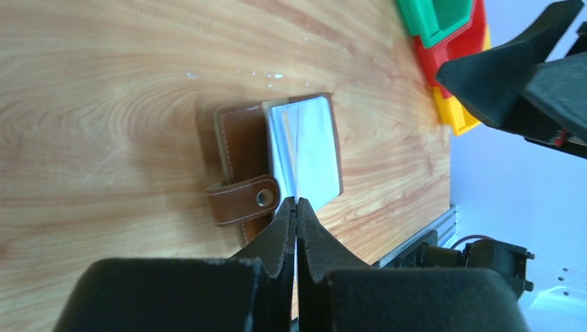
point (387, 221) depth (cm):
42.1
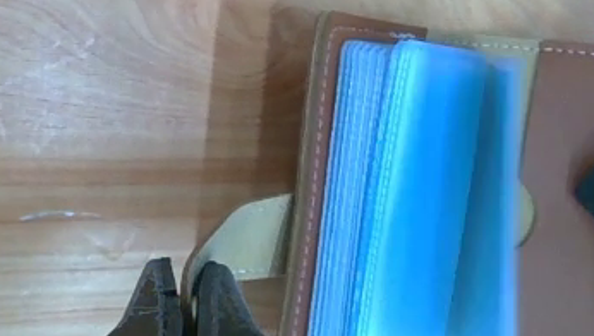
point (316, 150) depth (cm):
17.7
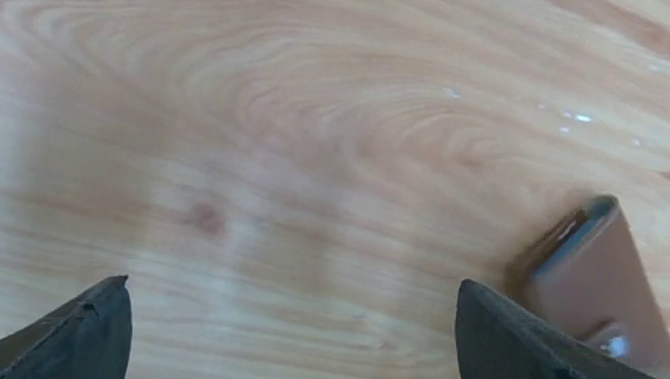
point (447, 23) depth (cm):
30.6
